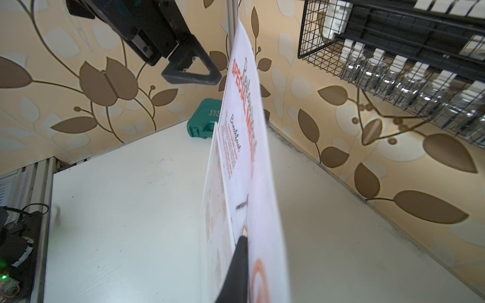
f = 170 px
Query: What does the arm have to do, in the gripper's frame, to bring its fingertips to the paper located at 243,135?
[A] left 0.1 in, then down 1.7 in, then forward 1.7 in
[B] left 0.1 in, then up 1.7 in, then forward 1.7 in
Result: [B] left 0.1 in, then up 1.7 in, then forward 1.7 in
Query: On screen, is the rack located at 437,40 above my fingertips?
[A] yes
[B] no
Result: [A] yes
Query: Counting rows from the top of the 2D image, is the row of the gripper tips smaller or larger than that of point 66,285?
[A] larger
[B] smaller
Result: [B] smaller
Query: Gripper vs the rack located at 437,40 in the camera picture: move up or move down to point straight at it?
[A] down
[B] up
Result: [B] up
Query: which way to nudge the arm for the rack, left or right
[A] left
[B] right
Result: [B] right
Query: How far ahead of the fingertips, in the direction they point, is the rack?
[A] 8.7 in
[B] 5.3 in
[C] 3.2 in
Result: [B] 5.3 in
